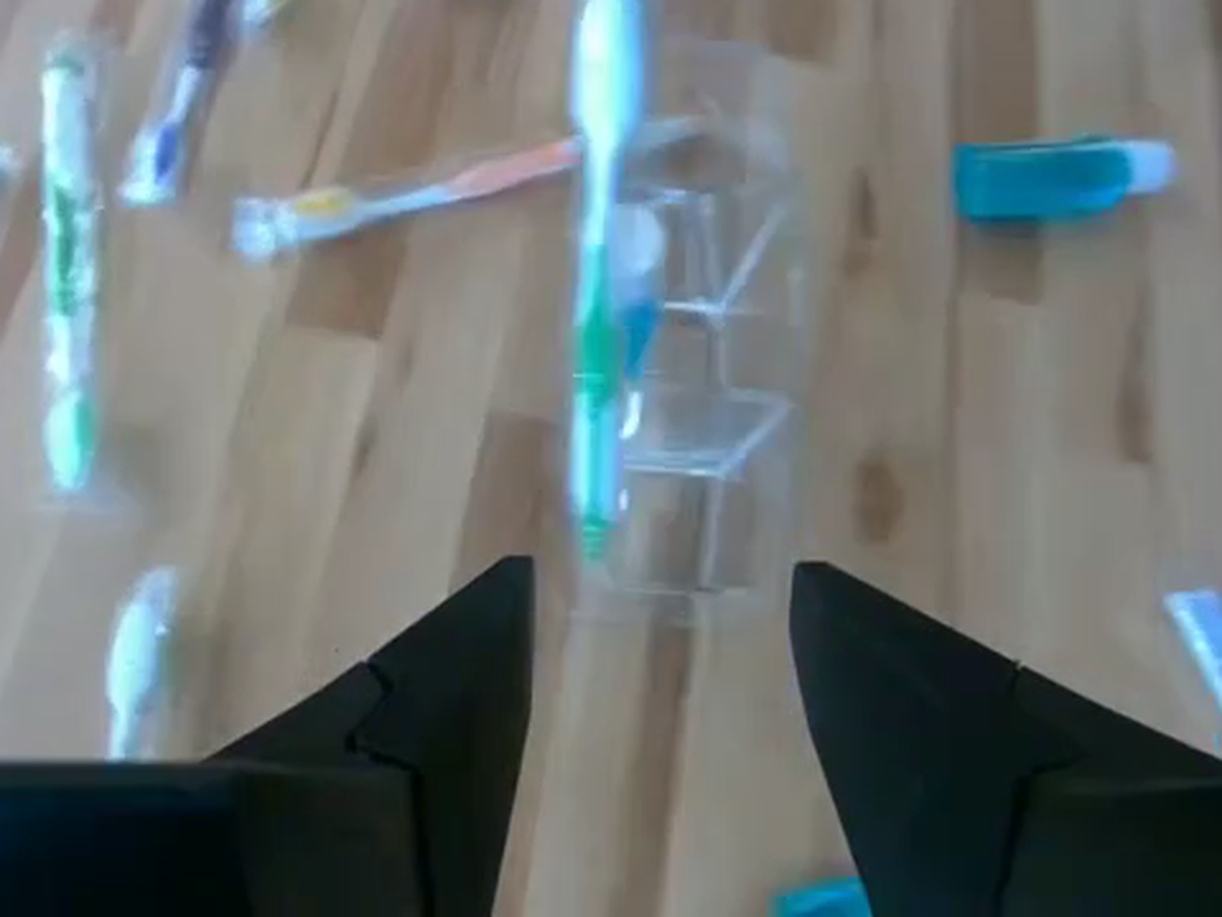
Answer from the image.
To push the small blue bottle seen at (1067, 179) aside, should the gripper travel along the left or right part of the frame? Right
If this photo were mirrored left to right, would the white cap seen at (1151, 154) end up on the right half? No
